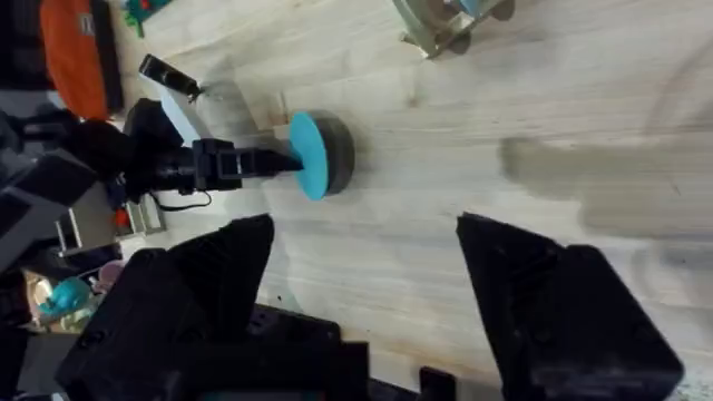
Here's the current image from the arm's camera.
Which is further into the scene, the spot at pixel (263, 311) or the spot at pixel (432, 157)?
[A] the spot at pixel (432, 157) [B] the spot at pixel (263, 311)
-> B
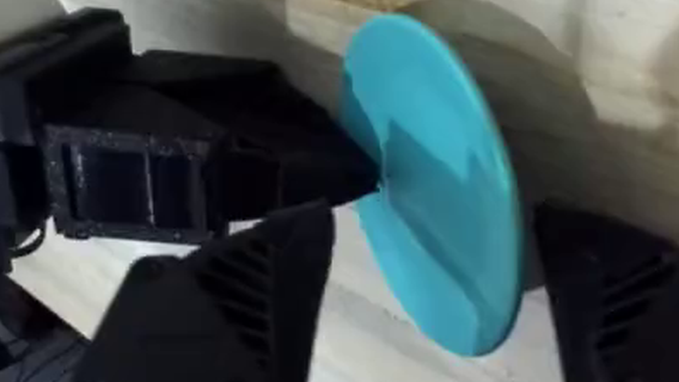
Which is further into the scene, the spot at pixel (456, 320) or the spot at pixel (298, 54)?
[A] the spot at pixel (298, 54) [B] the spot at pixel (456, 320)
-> A
